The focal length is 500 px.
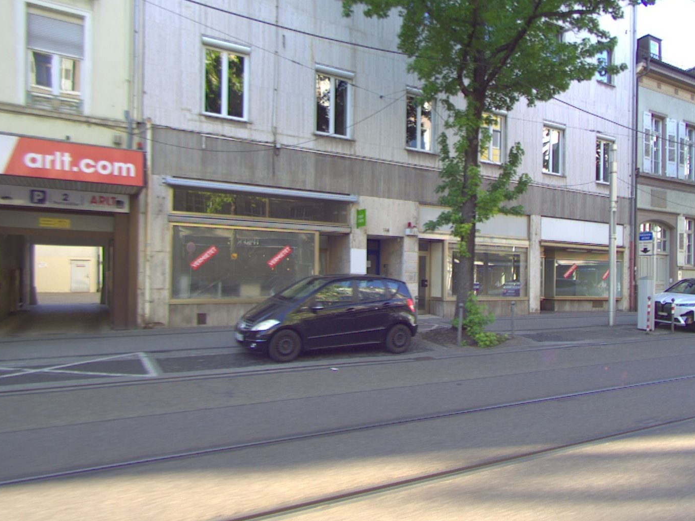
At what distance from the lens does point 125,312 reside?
12703mm

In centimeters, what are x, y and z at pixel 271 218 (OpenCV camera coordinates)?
(-217, -115, 1464)

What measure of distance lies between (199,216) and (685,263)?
2363 centimetres

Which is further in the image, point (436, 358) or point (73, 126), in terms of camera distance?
point (73, 126)

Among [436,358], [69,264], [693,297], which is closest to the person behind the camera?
[436,358]

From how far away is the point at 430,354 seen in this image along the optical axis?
9153mm

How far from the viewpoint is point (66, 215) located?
1252 cm

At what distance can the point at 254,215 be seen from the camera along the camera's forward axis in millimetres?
14364

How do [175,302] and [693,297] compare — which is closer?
[175,302]

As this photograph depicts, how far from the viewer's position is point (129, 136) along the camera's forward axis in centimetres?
1123

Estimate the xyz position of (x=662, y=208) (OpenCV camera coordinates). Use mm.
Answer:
(15293, -2418, 23449)

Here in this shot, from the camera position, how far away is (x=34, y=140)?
10437 millimetres

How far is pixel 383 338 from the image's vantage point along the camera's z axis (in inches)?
422

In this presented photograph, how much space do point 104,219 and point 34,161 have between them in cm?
265

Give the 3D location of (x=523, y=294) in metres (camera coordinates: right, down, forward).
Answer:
(6.87, 1.27, 19.14)

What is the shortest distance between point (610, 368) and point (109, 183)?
38.2ft

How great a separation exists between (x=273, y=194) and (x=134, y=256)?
611 centimetres

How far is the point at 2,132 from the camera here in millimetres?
10182

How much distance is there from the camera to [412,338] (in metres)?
10.9

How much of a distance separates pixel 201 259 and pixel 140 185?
7.60 ft

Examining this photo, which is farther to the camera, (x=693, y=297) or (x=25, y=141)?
(x=693, y=297)

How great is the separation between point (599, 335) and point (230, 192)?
40.8 ft

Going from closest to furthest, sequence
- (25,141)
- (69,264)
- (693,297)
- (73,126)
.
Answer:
(25,141), (73,126), (693,297), (69,264)
